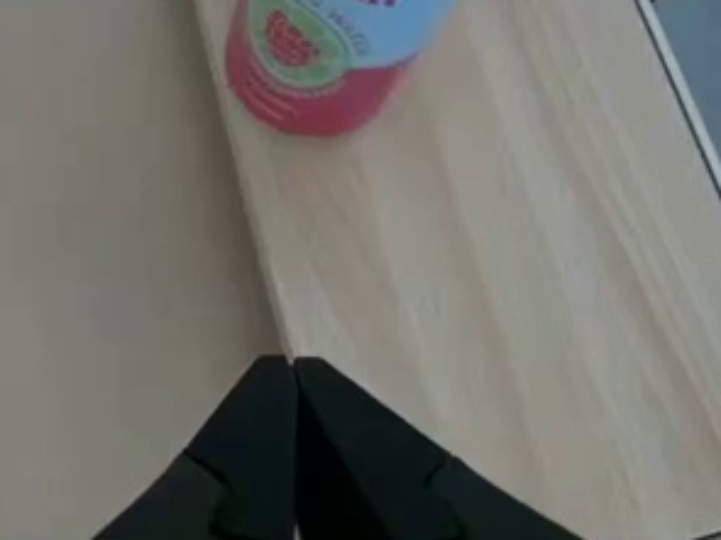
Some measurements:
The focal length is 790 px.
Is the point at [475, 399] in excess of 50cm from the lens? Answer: nope
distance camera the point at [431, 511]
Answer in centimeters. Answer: 6.7
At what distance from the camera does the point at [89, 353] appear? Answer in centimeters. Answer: 27.0
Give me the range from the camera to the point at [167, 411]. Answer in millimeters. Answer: 272
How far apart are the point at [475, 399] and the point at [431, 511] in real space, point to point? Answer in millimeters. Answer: 231
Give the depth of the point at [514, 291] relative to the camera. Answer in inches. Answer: 12.3
